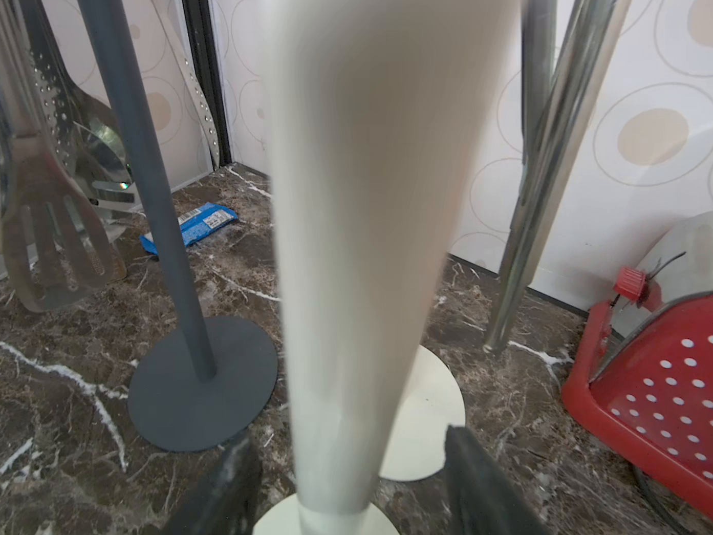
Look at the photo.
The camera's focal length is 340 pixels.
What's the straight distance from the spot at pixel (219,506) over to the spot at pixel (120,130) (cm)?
20.1
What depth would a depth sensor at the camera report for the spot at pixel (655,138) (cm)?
37.0
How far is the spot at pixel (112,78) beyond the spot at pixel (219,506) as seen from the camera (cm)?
10.5
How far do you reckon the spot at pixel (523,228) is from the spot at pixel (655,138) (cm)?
33.3
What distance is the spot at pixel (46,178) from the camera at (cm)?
15.5
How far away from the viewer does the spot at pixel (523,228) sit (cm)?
16.9
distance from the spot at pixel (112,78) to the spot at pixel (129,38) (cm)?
2.1
